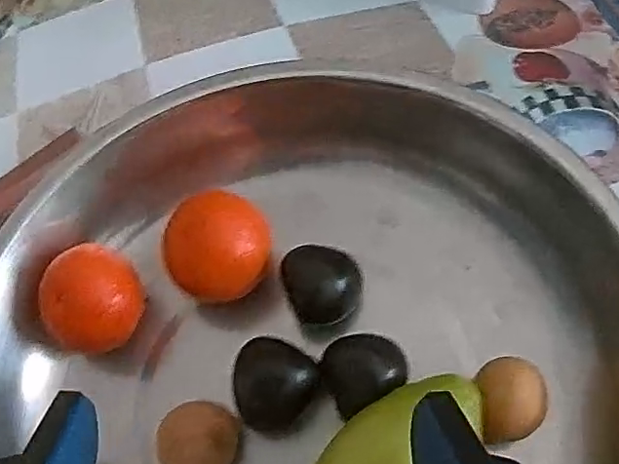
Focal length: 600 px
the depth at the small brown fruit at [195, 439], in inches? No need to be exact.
approximately 7 inches

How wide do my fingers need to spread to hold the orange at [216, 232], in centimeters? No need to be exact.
approximately 4 centimeters

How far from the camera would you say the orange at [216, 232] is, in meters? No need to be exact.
approximately 0.19 meters

